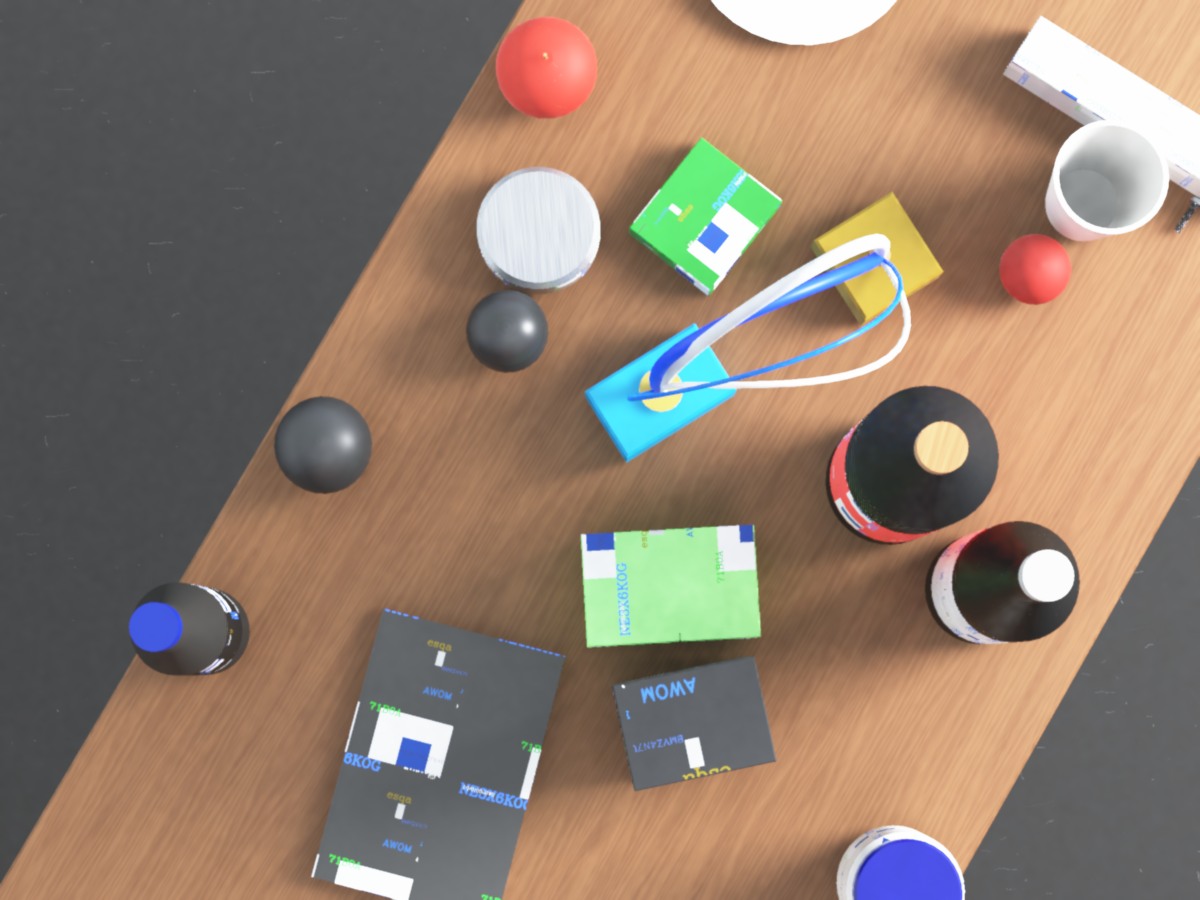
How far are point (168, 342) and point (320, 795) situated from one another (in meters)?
0.869

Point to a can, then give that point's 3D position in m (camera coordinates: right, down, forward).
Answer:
(538, 230), at (-0.042, -0.151, 1.940)

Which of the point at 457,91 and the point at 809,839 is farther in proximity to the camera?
the point at 457,91

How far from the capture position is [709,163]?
1.952 metres

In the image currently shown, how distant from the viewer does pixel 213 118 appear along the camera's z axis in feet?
8.955

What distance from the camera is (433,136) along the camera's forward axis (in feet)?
8.950

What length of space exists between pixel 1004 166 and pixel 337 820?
64.9 centimetres

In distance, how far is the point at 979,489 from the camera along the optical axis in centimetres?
171.4

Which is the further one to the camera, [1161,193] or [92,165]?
[92,165]

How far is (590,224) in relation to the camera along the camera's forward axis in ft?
6.365

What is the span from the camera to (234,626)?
1873 millimetres

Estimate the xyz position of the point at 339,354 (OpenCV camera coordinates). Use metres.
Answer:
(-0.182, -0.067, 1.969)

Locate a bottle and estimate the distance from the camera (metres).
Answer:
(912,466), 1.679 metres

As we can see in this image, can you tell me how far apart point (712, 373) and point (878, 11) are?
285 millimetres

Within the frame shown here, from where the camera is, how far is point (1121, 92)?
193.7cm

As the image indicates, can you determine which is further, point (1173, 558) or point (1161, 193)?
point (1173, 558)

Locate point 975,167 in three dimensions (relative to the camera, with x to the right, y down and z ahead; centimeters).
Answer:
(26.3, -19.8, 197.8)

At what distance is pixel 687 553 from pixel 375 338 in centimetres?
27.1

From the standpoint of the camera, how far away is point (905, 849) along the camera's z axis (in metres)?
1.841
